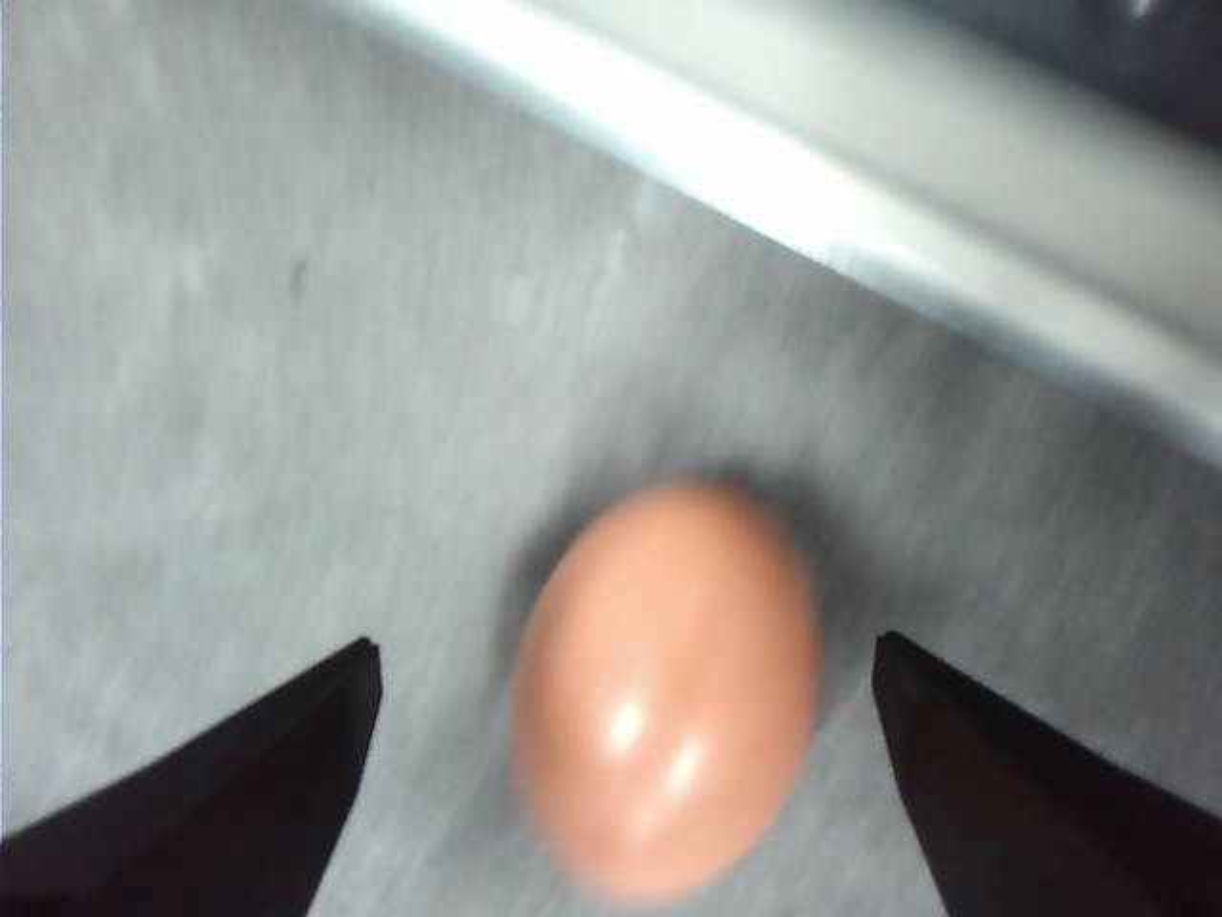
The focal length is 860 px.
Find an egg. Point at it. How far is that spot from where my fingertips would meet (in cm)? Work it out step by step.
Where the fingertips would meet: pixel (633, 662), depth ≈ 12.3 cm
Egg: pixel (669, 669), depth ≈ 11.2 cm
Ahead = object depth - fingertip depth = 11.2 - 12.3 = -1.1 cm
Right of the fingertips ≈ 0.5 cm
Down from the fingertips ≈ -0.2 cm
Straight-line distance = √(ahead² + right² + down²) = √((-1.1)² + 0.5² + (-0.2)²) = 1.2 cm
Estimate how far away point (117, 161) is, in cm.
17.1
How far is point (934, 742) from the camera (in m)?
0.102
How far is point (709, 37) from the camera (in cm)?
12.1
